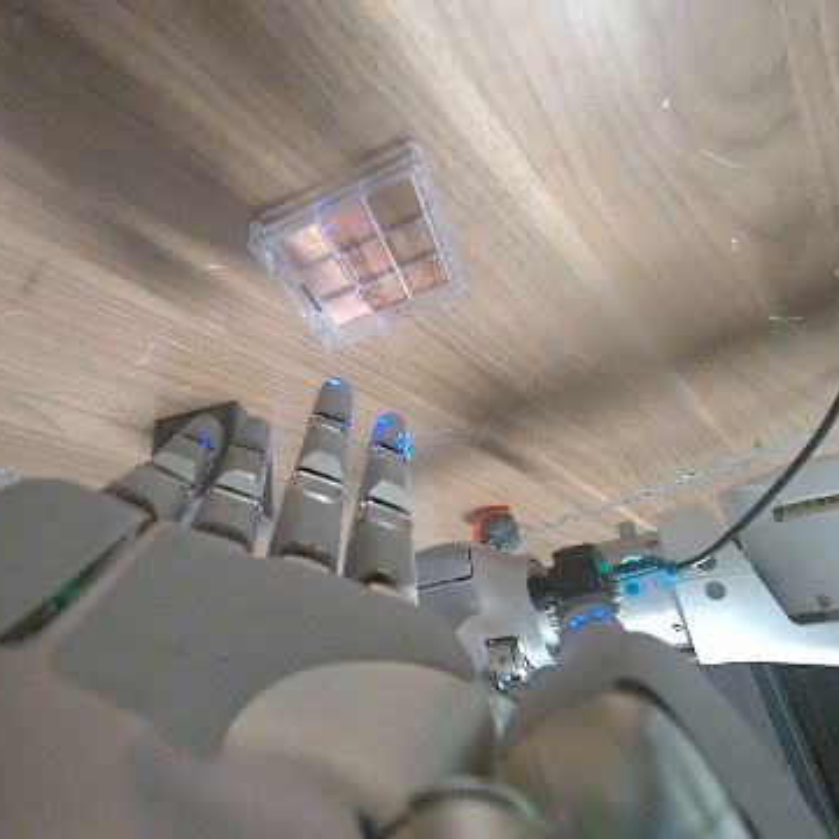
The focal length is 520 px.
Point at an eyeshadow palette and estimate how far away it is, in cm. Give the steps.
Location: (353, 238)
Edges: (290, 292), (438, 213)
Size in the image = sqrt((438 - 290)**2 + (292 - 213)**2) = 168 px
Real size ~ 6.8 cm
Depth = focal length * real size / size in the image = 520 * 6.8 / 168 = 21.0 cm
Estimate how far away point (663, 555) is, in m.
0.263
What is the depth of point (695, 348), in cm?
30.3
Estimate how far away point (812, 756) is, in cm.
141.6
